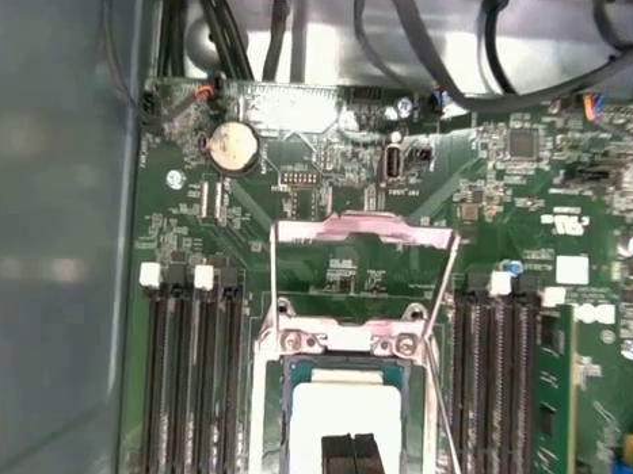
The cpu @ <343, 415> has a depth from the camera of 21 centimeters.
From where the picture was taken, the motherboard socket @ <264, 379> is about 22 centimeters away.
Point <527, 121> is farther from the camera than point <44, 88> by 9 centimeters.
